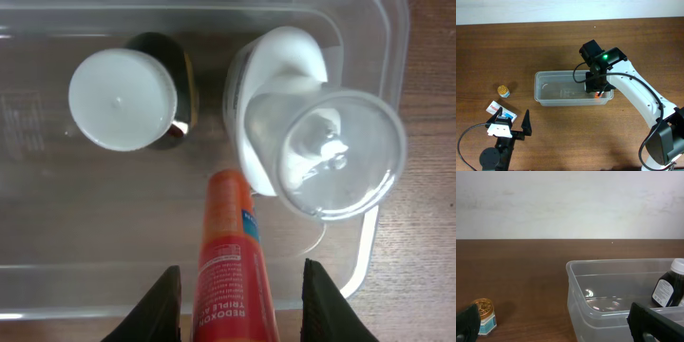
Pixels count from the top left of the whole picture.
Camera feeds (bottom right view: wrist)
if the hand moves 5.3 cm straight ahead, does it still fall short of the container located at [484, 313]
yes
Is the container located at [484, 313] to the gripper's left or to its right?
left
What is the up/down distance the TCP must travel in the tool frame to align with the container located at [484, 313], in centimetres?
down by 11.3 cm
